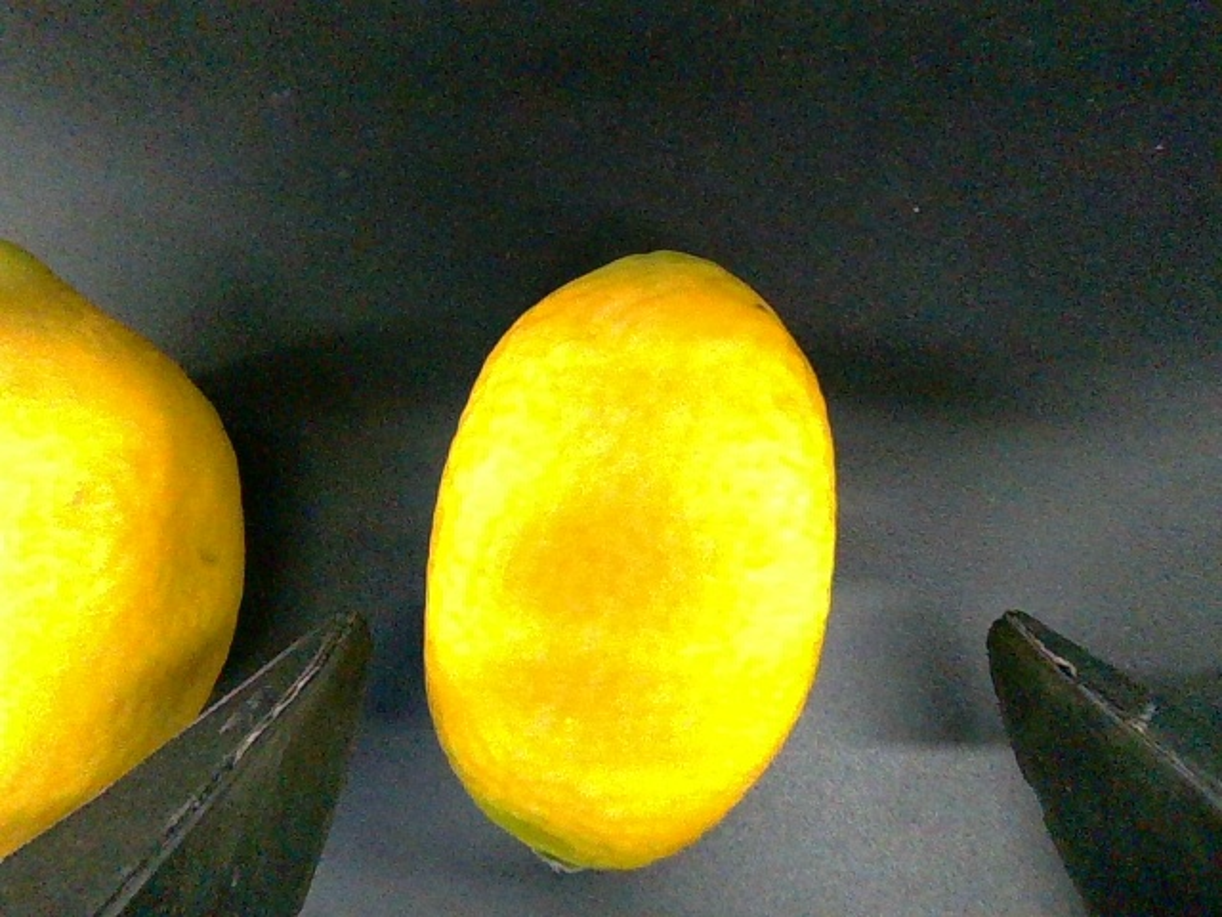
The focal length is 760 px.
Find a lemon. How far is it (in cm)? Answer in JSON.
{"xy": [631, 554], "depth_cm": 8.0}
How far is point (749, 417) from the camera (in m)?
0.082
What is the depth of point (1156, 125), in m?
0.125
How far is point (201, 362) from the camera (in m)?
0.135
